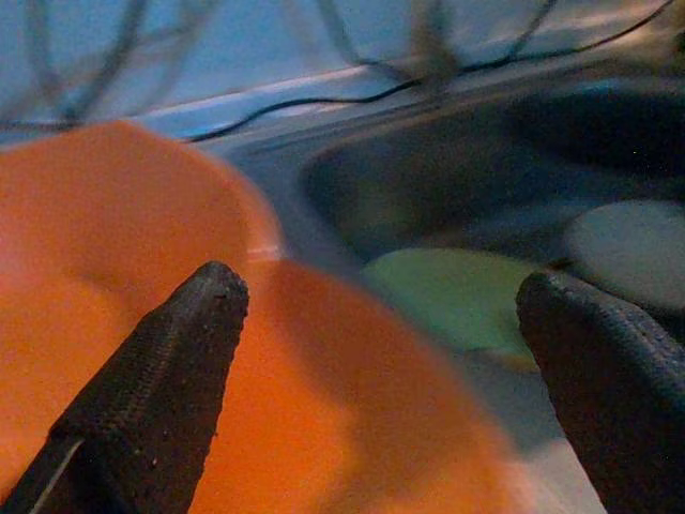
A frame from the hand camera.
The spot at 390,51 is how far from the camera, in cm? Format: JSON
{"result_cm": 50.3}

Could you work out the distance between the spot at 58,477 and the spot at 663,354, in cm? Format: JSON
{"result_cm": 8.5}

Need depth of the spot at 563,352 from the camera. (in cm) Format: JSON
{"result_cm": 8.3}

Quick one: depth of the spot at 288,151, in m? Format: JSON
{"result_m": 0.407}

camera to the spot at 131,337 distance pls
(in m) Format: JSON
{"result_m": 0.071}

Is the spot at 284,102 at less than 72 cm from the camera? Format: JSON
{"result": true}

